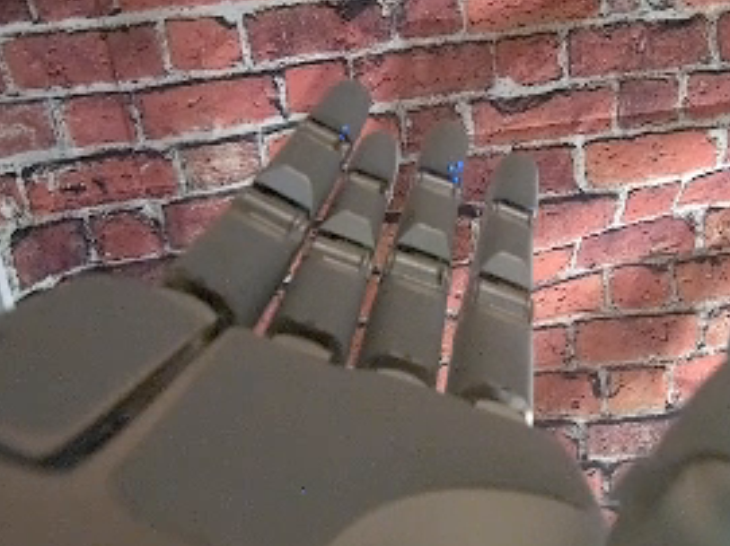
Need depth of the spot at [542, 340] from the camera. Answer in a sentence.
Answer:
Looking through the camera, the spot at [542, 340] is about 89.2 cm away.
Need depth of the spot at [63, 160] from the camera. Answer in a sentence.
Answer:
Looking through the camera, the spot at [63, 160] is about 79.8 cm away.
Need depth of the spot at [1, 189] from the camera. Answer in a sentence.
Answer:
Looking through the camera, the spot at [1, 189] is about 70.1 cm away.
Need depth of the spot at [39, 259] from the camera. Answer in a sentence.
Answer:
Looking through the camera, the spot at [39, 259] is about 77.1 cm away.
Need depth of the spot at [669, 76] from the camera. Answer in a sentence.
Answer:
Looking through the camera, the spot at [669, 76] is about 73.4 cm away.
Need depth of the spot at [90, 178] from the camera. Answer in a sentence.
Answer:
Looking through the camera, the spot at [90, 178] is about 80.7 cm away.
